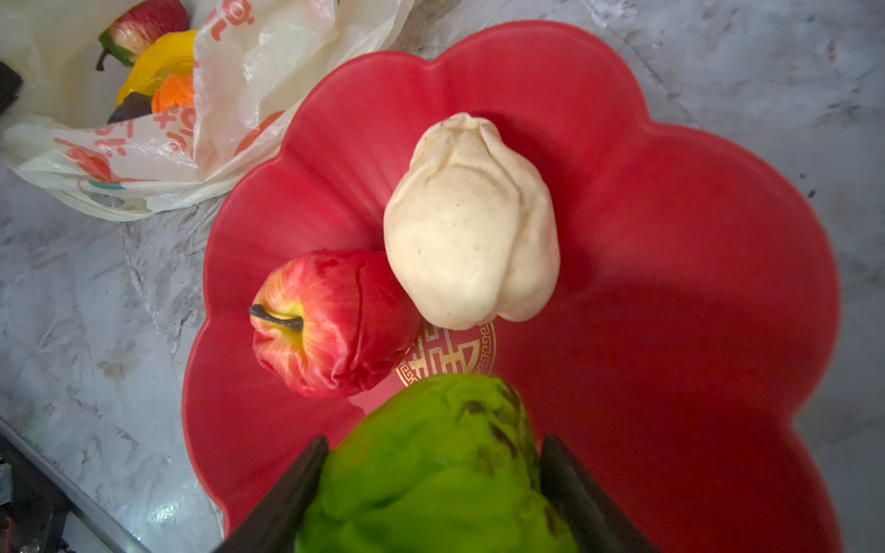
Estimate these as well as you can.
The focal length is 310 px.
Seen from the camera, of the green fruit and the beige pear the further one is the beige pear.
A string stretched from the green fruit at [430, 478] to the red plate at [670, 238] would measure 4 inches.
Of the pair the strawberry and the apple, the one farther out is the strawberry.
